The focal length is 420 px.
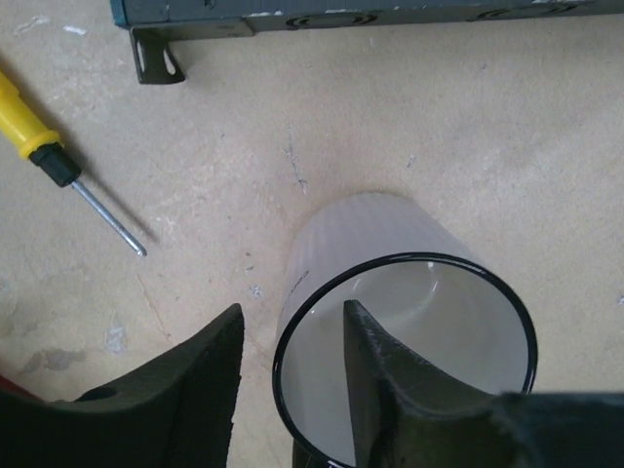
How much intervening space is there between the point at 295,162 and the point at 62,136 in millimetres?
113

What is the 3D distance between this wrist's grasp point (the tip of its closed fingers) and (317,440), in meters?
0.048

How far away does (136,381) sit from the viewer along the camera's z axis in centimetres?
8.1

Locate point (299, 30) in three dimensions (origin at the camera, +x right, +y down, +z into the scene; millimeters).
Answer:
(-5, -92, 191)

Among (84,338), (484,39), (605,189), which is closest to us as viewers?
(484,39)

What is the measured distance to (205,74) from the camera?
0.643ft

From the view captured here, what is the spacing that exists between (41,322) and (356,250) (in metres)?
0.199

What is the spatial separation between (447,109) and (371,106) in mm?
37

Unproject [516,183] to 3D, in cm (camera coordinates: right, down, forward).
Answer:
(10.6, -2.6, 21.5)

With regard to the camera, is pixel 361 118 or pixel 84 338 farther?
pixel 84 338

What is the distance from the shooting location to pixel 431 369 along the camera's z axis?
88mm

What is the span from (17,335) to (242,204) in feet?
0.500

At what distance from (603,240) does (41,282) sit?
0.308 m

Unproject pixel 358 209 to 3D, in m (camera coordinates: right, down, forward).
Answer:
(0.021, -0.011, 0.186)

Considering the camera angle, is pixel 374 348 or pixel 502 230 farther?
pixel 502 230

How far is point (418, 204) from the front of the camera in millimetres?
218

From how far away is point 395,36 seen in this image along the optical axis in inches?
7.57

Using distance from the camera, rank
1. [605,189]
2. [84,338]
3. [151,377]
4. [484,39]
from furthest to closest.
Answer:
[84,338] → [605,189] → [484,39] → [151,377]

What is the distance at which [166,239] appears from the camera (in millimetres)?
221

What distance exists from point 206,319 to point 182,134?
0.102 metres

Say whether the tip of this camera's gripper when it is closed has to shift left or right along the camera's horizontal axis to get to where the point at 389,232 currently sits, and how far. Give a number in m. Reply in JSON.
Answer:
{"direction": "right", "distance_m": 0.032}

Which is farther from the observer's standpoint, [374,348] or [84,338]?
[84,338]

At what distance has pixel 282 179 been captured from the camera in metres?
0.212

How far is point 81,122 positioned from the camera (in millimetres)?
202

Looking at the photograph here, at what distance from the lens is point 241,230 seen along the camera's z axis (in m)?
0.221

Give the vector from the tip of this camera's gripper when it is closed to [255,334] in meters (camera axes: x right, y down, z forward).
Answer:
(-0.027, 0.032, 0.093)

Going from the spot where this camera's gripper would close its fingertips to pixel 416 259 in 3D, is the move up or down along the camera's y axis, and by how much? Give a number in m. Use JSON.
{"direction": "up", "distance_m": 0.019}
